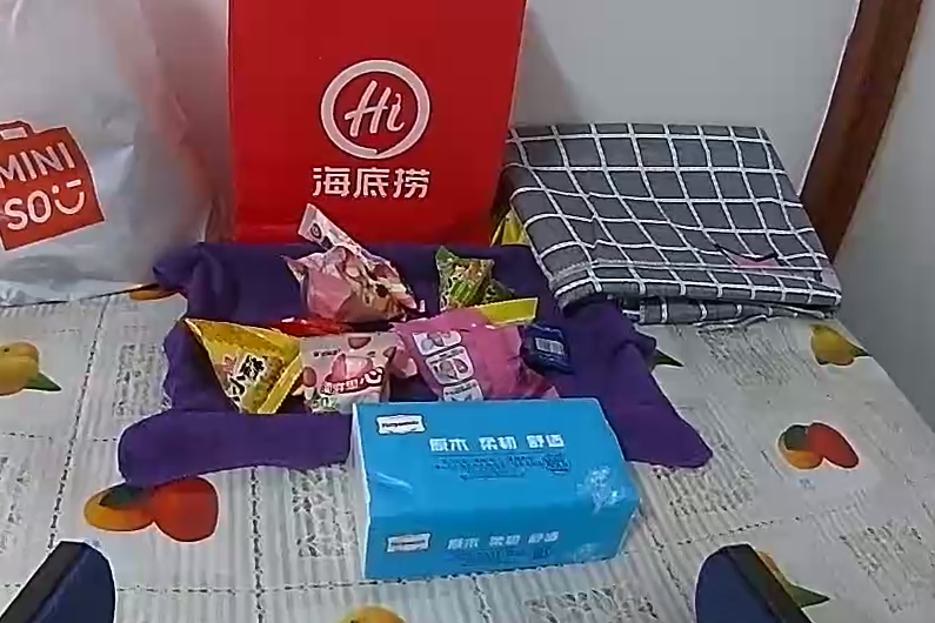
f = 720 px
How does the blue tissue pack at [489, 487] compare with the small dark blue pack at [548, 346] in distance from the camera? Choose closer or farther.
(A) farther (B) closer
-> B
does moving the grey checked fabric at [665, 216] to the white plastic shopping bag at [25, 131] mean bringing it closer to the camera or farther from the camera?
(A) farther (B) closer
-> B
Measured from the camera's view, what's the offset of the yellow triangular pack at [246, 367] from the grey checked fabric at [665, 216] in left/right, up/down and forward/back?
(A) 359 mm right, 141 mm down, 203 mm back (B) 359 mm right, 141 mm up, 203 mm back (C) 359 mm left, 141 mm up, 203 mm back (D) 359 mm left, 141 mm down, 203 mm back
-> D
Given the yellow triangular pack at [246, 367], is the small dark blue pack at [548, 346] left or right of it in the image?
(A) right (B) left
-> A
Does the red paper bag at [375, 94] need to move down or up in the image so that it reaches the yellow triangular pack at [246, 367]?
(A) down (B) up
-> A
If you start at the grey checked fabric at [665, 216] and move toward the small dark blue pack at [548, 346] in the picture, do you go down or up?
(A) down (B) up
-> A
Compared with the small dark blue pack at [548, 346], which side is the purple cloth at [228, 441] on in the image, left or right?
(A) right (B) left
-> B
